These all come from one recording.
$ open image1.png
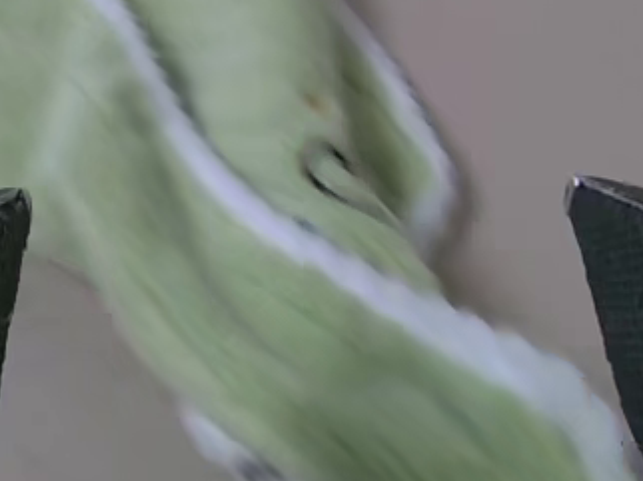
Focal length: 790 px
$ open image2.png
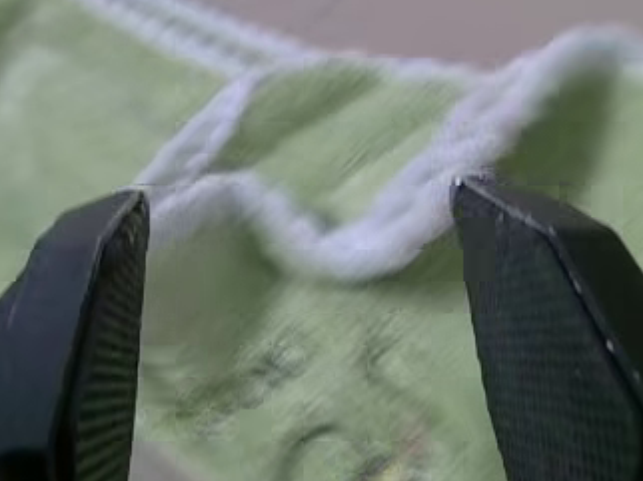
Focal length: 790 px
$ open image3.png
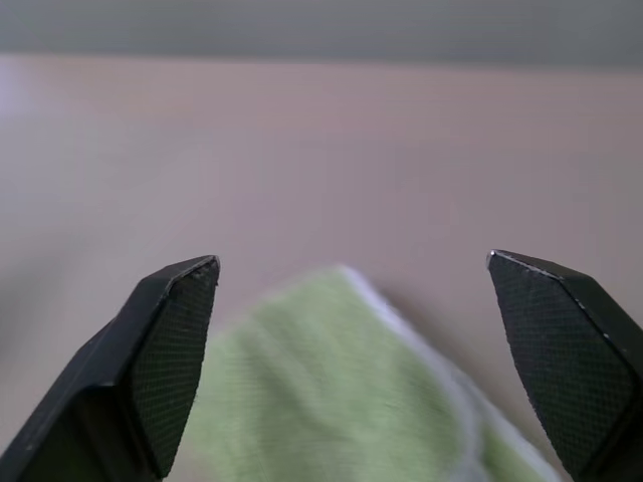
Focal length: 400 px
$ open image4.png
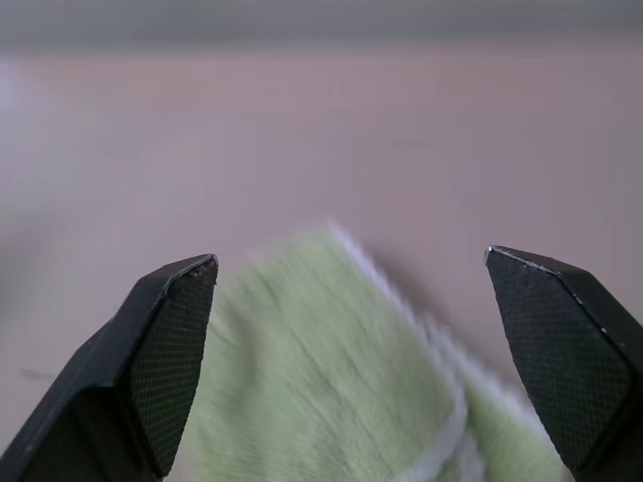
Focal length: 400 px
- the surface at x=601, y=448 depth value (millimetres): 63
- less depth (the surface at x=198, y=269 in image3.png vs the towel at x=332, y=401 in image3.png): surface at x=198, y=269 in image3.png
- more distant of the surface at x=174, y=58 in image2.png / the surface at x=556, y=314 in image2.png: surface at x=174, y=58 in image2.png
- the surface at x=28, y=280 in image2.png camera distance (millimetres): 72
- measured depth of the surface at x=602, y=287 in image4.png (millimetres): 72
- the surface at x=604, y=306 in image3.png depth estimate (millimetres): 68
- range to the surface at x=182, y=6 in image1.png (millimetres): 219
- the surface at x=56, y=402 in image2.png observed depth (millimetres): 61
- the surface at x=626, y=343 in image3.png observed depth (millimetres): 61
